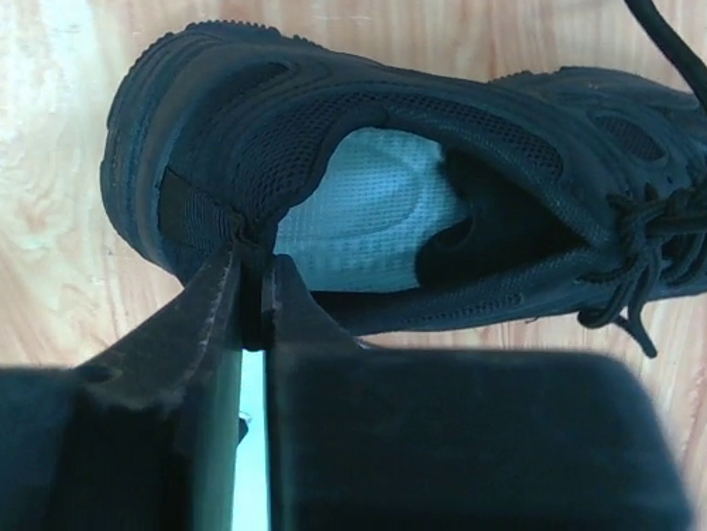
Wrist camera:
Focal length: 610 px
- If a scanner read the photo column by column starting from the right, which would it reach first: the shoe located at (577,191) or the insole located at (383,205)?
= the shoe
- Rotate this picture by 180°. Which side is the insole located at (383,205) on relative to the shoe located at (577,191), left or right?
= right
